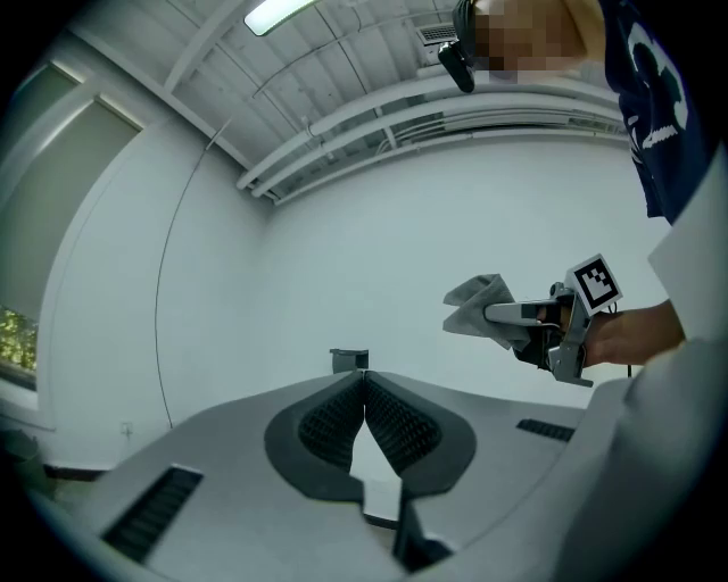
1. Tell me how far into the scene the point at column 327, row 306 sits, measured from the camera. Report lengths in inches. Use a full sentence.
The range from the camera to the point at column 327, row 306 is 45.1 inches.
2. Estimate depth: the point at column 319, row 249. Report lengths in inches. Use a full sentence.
The point at column 319, row 249 appears at a camera distance of 53.3 inches.
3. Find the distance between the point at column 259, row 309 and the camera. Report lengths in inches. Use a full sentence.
From the viewpoint of this photo, the point at column 259, row 309 is 57.2 inches away.
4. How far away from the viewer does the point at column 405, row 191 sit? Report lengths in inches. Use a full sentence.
The point at column 405, row 191 is at a depth of 46.9 inches.
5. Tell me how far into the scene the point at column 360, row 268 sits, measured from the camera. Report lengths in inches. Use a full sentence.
The photo places the point at column 360, row 268 at a depth of 44.7 inches.
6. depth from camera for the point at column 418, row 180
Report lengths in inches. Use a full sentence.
The z-distance from the camera to the point at column 418, row 180 is 46.6 inches.
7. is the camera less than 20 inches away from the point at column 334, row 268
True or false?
false
